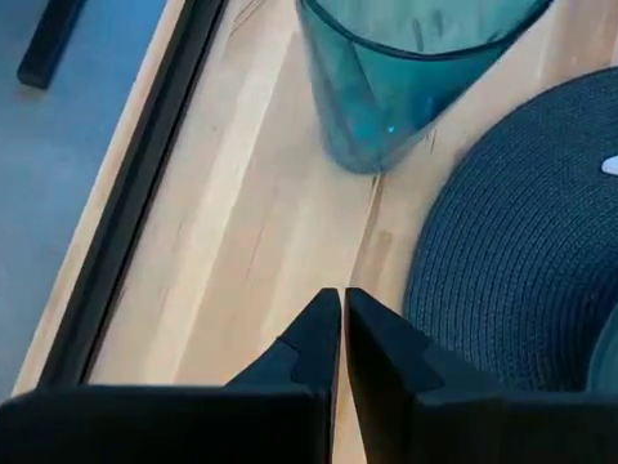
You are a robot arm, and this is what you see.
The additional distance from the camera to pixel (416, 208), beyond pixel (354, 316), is 186 mm.
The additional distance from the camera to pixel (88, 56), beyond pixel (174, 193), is 910 mm.
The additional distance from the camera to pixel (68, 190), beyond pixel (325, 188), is 839 mm.
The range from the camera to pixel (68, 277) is 253 mm.
